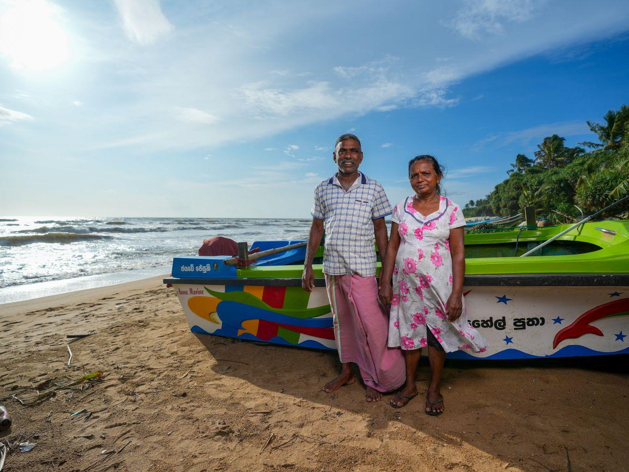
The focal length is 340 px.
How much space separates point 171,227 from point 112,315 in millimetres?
25055

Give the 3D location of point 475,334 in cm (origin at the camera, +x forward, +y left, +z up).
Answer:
(229, -107, -66)

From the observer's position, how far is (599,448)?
1.91 m

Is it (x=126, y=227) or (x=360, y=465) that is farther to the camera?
(x=126, y=227)

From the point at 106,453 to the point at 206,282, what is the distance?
172 cm

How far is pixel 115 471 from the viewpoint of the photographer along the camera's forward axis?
77.6 inches

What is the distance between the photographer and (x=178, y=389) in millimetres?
2887

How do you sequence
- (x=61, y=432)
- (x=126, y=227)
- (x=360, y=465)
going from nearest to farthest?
(x=360, y=465) < (x=61, y=432) < (x=126, y=227)

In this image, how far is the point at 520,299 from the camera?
8.21 feet

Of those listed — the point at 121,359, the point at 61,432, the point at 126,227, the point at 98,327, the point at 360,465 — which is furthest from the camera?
the point at 126,227

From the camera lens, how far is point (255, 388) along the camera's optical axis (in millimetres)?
2831

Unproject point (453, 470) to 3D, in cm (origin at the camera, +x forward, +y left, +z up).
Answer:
(182, -73, -124)

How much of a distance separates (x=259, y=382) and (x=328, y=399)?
670 mm

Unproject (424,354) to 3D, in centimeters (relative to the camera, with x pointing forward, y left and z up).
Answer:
(290, -93, -100)

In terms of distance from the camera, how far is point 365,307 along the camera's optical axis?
8.06 feet

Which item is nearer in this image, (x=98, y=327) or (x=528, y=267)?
(x=528, y=267)

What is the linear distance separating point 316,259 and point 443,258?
239 cm

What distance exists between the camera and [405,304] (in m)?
2.37

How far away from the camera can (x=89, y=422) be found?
2.46m

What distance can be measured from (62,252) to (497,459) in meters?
15.6

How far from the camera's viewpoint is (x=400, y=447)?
2028 millimetres

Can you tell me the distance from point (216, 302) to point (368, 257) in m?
1.95
